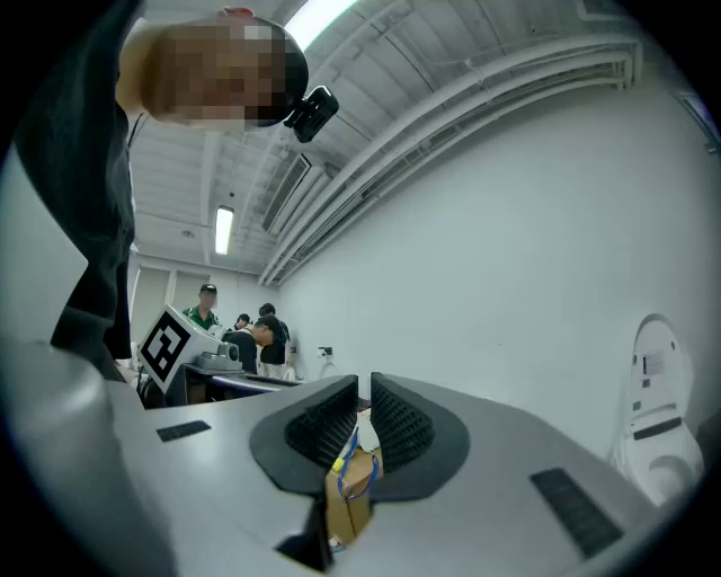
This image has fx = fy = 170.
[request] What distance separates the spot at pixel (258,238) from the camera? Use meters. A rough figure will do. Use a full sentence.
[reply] The estimated depth of the spot at pixel (258,238) from the camera is 2.8 metres.
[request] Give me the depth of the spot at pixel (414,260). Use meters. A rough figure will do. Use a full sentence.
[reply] The spot at pixel (414,260) lies at roughly 1.4 metres from the camera.
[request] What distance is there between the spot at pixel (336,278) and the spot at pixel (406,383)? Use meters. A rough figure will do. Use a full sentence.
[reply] The straight-line distance between the spot at pixel (336,278) and the spot at pixel (406,383) is 2.2 metres.
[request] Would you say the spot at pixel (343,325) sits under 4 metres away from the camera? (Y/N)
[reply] Y
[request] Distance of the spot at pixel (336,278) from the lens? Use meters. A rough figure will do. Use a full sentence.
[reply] The distance from the camera to the spot at pixel (336,278) is 2.2 metres.
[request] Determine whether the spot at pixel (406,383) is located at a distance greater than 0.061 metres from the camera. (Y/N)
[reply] Y
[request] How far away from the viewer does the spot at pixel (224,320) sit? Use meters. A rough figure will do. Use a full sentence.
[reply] The spot at pixel (224,320) appears at a camera distance of 3.2 metres.
